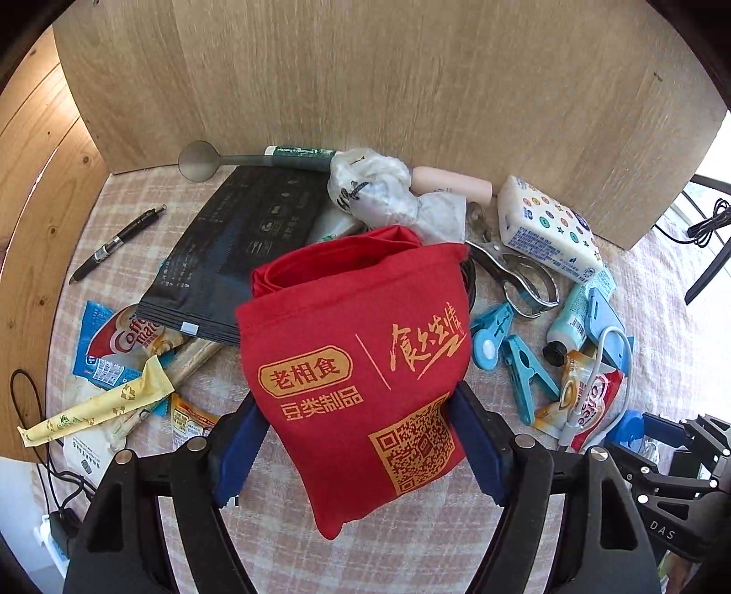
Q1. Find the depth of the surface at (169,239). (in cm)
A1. It's about 19.7 cm away.

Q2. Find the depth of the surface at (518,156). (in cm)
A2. It's about 16.9 cm away.

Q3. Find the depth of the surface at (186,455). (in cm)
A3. It's about 6.2 cm away.

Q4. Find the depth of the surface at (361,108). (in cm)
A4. It's about 17.8 cm away.

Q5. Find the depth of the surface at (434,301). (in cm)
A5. It's about 9.9 cm away.

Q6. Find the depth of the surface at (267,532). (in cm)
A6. It's about 14.0 cm away.

